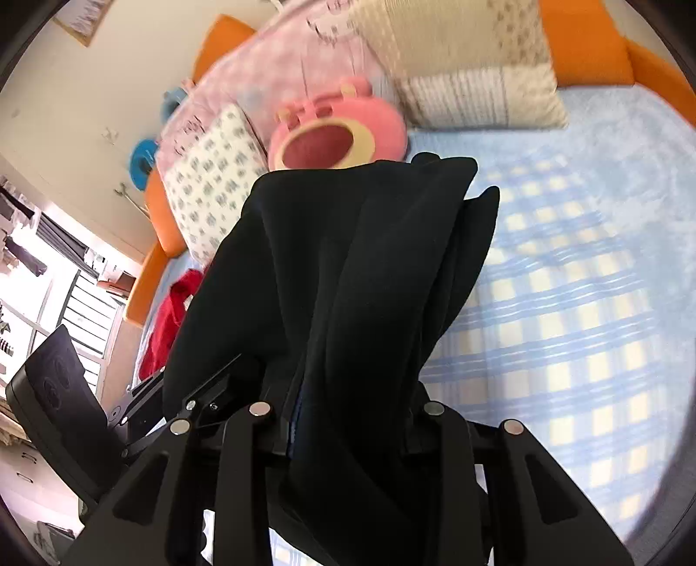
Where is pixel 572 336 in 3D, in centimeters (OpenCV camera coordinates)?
(24.2, 5.1, 20.9)

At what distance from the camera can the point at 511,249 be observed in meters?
0.307

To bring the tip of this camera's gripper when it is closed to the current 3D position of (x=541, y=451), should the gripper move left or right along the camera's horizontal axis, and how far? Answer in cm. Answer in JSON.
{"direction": "right", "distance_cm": 5.6}

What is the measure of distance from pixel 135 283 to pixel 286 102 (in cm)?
109.6

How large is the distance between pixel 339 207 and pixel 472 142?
18.02 inches

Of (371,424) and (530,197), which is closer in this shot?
(371,424)

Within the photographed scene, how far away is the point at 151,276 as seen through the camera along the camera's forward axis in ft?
3.432

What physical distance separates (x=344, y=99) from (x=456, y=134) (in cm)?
25.8

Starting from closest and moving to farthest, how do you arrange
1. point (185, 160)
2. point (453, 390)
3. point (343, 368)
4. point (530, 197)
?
point (343, 368) → point (453, 390) → point (530, 197) → point (185, 160)

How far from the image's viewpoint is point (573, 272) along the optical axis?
0.775 feet

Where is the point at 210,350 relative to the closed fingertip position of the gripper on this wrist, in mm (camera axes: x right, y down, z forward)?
(-93, 4, 28)

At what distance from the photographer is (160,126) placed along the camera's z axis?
2.877 ft

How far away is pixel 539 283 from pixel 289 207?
28.6 centimetres

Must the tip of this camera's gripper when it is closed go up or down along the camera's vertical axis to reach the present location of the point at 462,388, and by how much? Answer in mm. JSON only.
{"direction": "down", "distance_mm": 74}

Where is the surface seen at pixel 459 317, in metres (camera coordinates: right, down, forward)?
(0.136, 0.035, 0.306)

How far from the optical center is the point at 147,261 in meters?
1.043

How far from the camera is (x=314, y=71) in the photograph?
50.2 centimetres

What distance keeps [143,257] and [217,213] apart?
101.0 cm

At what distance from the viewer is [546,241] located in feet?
0.914

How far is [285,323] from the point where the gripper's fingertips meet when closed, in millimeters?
47

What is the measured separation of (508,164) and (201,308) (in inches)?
19.71

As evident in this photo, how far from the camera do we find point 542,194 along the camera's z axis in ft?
1.026

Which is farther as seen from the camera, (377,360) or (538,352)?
(538,352)

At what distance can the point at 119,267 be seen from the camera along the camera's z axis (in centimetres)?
127.4

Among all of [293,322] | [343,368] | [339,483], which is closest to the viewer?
[339,483]

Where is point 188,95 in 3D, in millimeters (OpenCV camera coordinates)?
(-624, -756, 691)

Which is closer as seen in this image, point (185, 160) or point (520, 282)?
point (520, 282)
